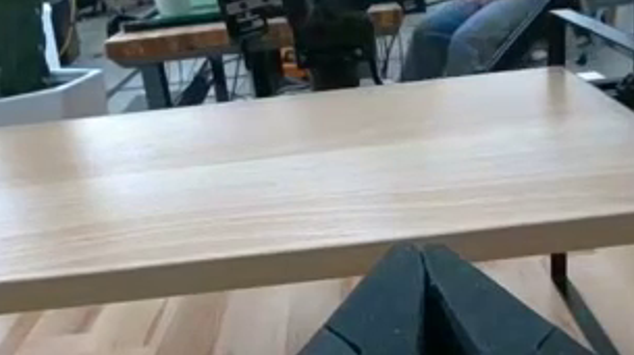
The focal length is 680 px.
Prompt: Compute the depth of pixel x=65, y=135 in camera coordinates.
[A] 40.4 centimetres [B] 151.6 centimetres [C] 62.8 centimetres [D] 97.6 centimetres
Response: A

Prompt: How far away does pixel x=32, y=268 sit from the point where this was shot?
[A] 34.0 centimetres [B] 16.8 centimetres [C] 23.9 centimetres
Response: C

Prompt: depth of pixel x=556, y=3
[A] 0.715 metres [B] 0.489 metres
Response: A

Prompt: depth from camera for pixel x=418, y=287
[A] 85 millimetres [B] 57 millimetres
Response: A

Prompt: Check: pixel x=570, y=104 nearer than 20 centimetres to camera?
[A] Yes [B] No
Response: B

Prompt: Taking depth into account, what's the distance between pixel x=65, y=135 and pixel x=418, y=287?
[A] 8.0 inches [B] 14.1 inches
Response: B

